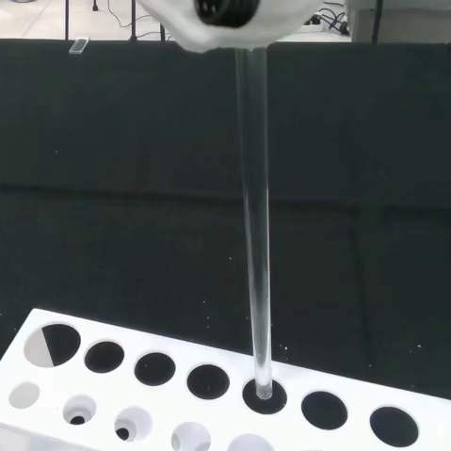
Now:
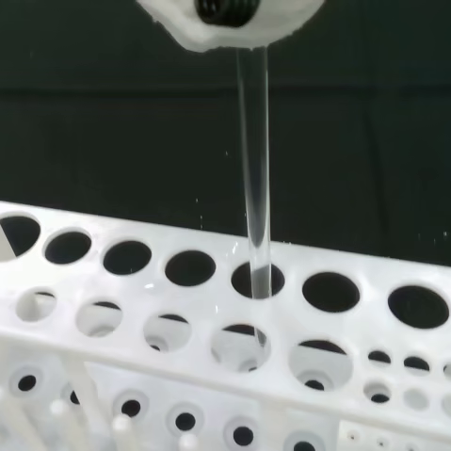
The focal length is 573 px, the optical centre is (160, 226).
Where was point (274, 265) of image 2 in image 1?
[276, 382]
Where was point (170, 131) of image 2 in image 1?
[180, 231]
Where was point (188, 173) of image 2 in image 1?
[196, 273]
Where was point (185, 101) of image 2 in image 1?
[192, 203]
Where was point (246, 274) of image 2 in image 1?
[253, 388]
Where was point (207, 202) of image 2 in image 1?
[213, 302]
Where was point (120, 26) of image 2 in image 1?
[134, 128]
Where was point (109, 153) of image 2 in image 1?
[125, 250]
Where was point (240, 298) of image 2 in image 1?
[250, 412]
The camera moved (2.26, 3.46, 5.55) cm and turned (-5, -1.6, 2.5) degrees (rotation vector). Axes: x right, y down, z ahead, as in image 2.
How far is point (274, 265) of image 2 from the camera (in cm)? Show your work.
In image 1: (276, 382)
Lens distortion: small
With the camera's turn undone = (276, 382) rotated by (5, 1.6, -2.5) degrees = (296, 325)
Parallax in y = 325 − 265 = 60 px
Pixels from centre = 325 − 226 = 99 px
Depth = (focal length × move down − pixels from centre × move ahead) ÷ parallax = (573 × 3.46 − 99 × 5.55) ÷ 60 = (1982.58 − 549.45) ÷ 60 = 1433.13 ÷ 60 = 23.9 cm
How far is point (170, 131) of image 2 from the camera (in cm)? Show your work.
In image 1: (180, 231)
Lens distortion: small
With the camera's turn undone = (180, 231) rotated by (5, 1.6, -2.5) degrees = (195, 180)
Parallax in y = 180 − 131 = 49 px
Pixels from centre = 180 − 226 = -46 px
Depth = (focal length × move down − pixels from centre × move ahead) ÷ parallax = (573 × 3.46 − (-46) × 5.55) ÷ 49 = (1982.58 − (-255.3)) ÷ 49 = 2237.88 ÷ 49 = 45.7 cm
